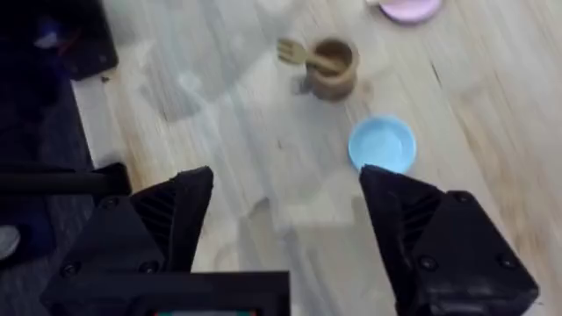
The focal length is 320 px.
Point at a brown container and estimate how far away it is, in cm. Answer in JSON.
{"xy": [332, 86], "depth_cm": 35.1}
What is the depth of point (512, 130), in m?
0.38
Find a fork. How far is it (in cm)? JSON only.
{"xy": [293, 53], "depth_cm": 34.5}
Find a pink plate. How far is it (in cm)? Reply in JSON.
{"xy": [416, 13], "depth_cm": 39.3}
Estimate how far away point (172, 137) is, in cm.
41.2
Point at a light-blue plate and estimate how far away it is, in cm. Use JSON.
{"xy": [381, 146], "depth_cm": 38.5}
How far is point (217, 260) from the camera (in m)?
0.39
